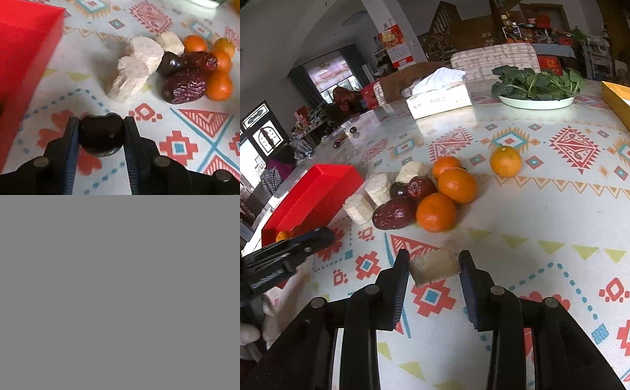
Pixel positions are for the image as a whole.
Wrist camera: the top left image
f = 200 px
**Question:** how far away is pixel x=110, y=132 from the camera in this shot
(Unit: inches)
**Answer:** 4 inches

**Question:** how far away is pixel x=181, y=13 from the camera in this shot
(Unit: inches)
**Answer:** 13 inches

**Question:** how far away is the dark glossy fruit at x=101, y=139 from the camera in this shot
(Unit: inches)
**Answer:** 4 inches

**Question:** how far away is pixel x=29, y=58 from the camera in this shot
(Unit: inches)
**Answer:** 7 inches

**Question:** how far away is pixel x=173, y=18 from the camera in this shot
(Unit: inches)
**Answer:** 12 inches

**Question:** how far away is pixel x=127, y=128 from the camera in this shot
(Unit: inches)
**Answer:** 4 inches

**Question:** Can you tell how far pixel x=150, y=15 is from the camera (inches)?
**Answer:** 12 inches

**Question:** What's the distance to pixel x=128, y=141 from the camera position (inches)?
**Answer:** 4 inches

